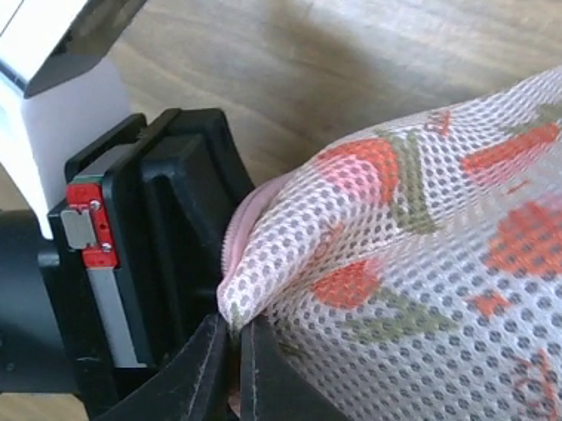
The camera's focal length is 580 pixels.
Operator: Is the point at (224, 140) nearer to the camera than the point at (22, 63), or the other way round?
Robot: the point at (22, 63)
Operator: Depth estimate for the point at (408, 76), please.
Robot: roughly 8.6 inches
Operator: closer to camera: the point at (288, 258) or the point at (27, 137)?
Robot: the point at (27, 137)
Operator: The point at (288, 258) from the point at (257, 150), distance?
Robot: roughly 4.3 inches
